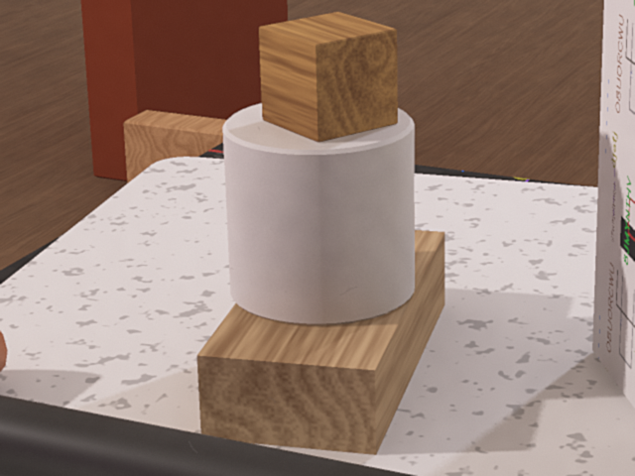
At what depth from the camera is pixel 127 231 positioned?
73.9 cm

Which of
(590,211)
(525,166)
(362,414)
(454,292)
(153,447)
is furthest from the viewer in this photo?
(525,166)

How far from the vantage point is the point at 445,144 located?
310.6 cm

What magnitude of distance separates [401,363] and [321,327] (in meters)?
0.03

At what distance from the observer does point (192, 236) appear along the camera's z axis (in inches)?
28.79

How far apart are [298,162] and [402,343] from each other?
0.07 metres

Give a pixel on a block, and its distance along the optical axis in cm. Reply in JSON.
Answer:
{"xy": [319, 370], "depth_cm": 53.9}

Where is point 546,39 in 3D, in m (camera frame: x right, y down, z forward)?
(0.499, -0.434, 3.793)

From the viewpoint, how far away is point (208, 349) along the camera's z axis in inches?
21.71

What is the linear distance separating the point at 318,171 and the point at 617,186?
10.0 cm

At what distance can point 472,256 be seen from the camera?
70.2cm

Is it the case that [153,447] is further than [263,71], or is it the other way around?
[263,71]

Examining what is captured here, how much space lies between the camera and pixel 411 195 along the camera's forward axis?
57.3 centimetres

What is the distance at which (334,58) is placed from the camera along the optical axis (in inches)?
21.50

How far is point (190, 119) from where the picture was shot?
8.468 feet

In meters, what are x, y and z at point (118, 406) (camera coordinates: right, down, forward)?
(-0.067, 0.056, 0.581)

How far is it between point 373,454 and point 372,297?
5.4 cm

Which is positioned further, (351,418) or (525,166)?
(525,166)
